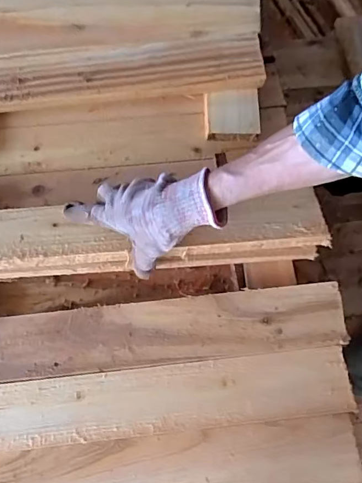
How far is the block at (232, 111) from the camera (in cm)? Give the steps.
Edge pixels: (204, 115), (260, 115)
Actual size ≈ 7.7 cm
Apparent size = 260 − 204 = 56 px
Focal length ≈ 430 px
Depth = focal length × actual size ÷ apparent size = 430 × 7.7 ÷ 56 = 59.1 cm
